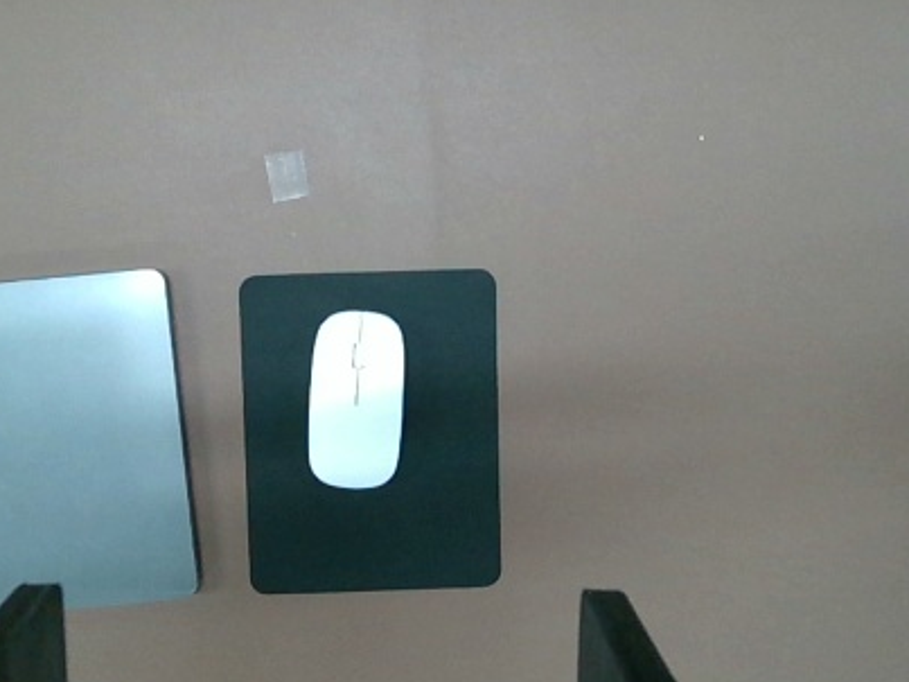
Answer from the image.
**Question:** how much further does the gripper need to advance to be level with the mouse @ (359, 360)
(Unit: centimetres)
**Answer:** 37.6 centimetres in the pointing direction.

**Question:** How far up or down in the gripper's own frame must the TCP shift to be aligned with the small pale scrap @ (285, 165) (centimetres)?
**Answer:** Move 9.9 centimetres up.

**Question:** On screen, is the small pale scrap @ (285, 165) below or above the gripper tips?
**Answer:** The small pale scrap @ (285, 165) appears above the gripper tips in the picture.

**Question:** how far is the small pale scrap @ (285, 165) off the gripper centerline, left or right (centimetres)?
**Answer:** 5.0 centimetres to the left, more or less.

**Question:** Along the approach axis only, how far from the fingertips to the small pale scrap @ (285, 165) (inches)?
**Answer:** Around 15.7 inches to go.

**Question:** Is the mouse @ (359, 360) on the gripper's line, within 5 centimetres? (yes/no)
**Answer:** yes

